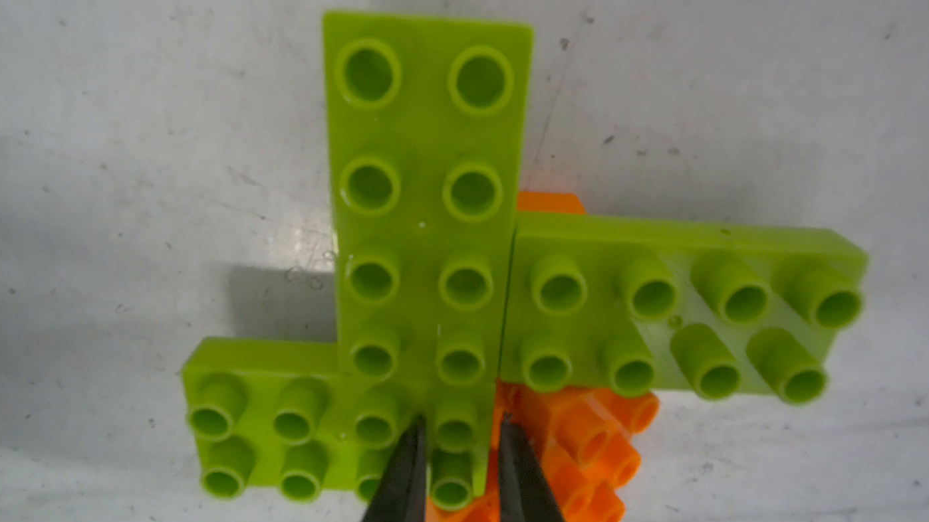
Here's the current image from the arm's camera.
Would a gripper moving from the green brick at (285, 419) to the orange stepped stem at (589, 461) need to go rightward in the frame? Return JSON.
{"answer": "yes"}
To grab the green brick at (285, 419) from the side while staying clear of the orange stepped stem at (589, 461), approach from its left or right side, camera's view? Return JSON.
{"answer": "left"}
